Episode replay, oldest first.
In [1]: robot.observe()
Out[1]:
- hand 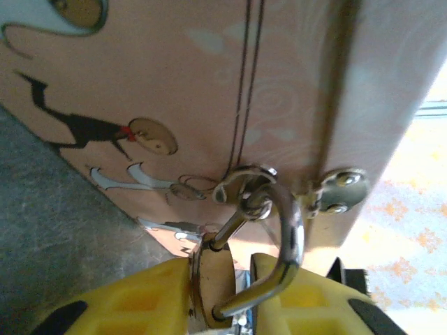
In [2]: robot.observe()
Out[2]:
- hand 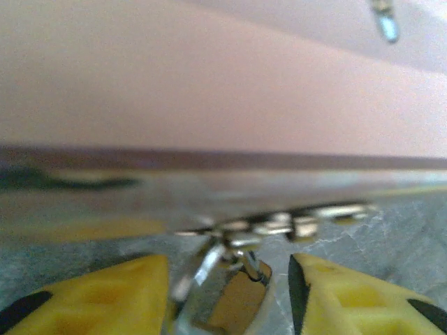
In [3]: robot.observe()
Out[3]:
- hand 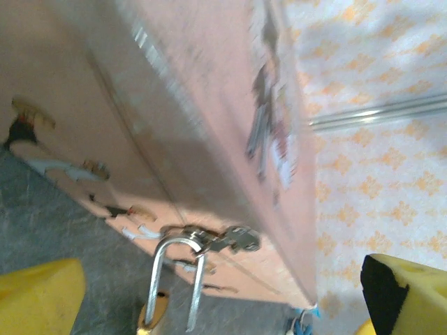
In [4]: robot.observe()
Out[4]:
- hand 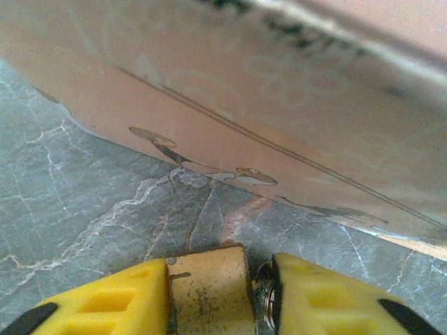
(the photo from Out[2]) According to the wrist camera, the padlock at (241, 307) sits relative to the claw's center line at 23mm down.
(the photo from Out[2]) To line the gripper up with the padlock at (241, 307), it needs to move 7mm right.
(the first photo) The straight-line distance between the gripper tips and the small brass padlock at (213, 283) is 14mm.
